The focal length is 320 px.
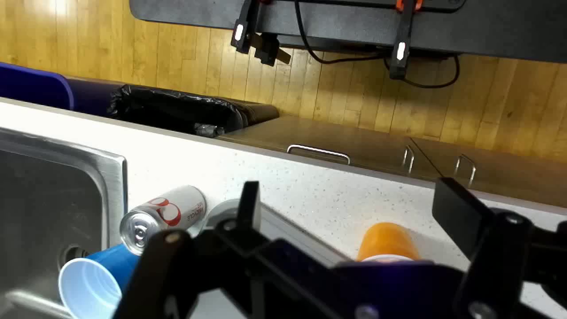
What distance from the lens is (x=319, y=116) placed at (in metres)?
1.244

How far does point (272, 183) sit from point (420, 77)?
0.911 meters

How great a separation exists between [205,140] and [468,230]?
0.376 meters

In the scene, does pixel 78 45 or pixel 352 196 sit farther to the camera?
pixel 78 45

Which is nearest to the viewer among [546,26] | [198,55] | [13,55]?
[546,26]

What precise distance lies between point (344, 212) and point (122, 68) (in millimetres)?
1374

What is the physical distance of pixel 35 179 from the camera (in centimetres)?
69.4

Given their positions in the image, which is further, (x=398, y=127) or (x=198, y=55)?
(x=198, y=55)

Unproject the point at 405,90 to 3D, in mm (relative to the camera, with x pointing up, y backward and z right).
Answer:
(233, -1145, 423)

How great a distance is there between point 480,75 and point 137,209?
3.713ft

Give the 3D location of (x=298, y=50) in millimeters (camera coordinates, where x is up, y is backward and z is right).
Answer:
(395, -1215, 44)

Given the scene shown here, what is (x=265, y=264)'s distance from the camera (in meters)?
0.090

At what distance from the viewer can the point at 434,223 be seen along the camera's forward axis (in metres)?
0.382

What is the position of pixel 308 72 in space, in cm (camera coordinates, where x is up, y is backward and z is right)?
(31.5, -122.1, 8.5)

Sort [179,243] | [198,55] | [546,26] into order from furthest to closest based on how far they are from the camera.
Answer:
[198,55] → [546,26] → [179,243]

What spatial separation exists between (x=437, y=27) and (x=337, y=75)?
82.1cm

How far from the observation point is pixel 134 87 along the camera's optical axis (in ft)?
2.849

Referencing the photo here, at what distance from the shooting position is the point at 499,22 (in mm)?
369

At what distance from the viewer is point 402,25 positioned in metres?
0.387

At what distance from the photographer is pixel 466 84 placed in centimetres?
109.3

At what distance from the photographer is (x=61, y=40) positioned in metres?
1.476

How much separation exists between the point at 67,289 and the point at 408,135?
1.081m

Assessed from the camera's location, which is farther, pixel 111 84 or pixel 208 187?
pixel 111 84
